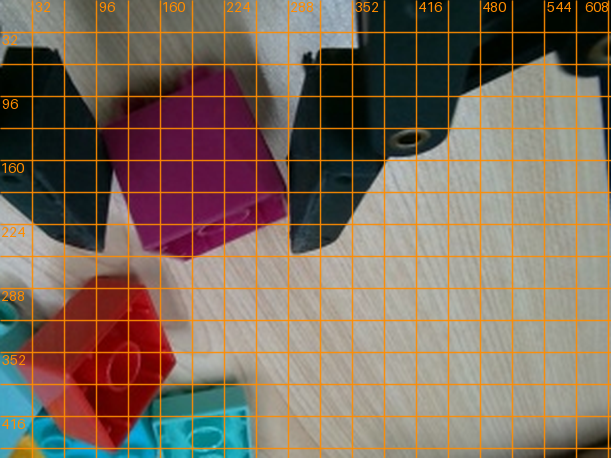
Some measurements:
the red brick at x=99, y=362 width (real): 0.037 m
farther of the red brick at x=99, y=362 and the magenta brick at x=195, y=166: the red brick
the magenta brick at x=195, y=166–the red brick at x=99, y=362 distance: 0.060 m
